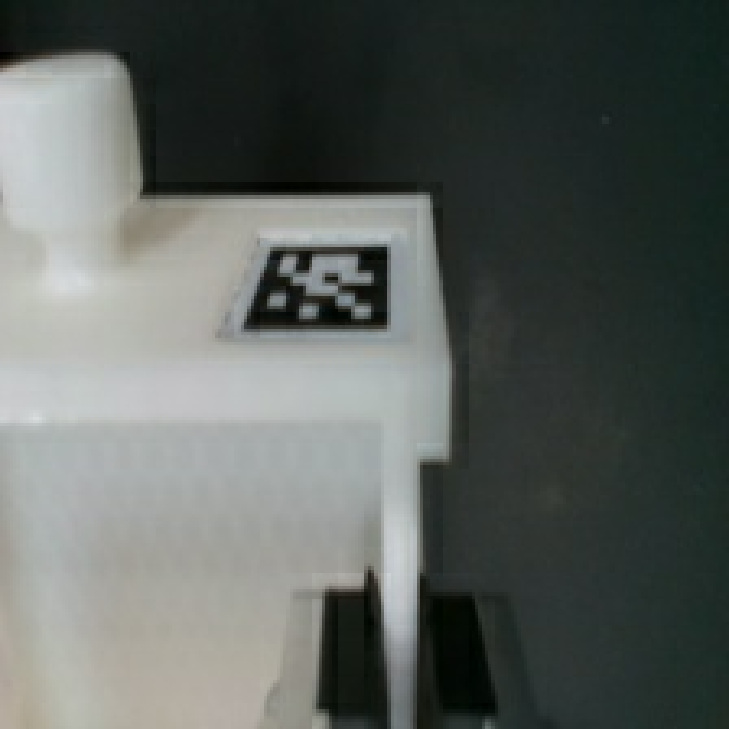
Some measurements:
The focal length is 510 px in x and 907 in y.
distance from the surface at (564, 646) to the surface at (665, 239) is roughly 9.0 centimetres
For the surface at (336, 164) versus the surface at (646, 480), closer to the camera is the surface at (336, 164).
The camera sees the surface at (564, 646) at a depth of 19.0 centimetres.
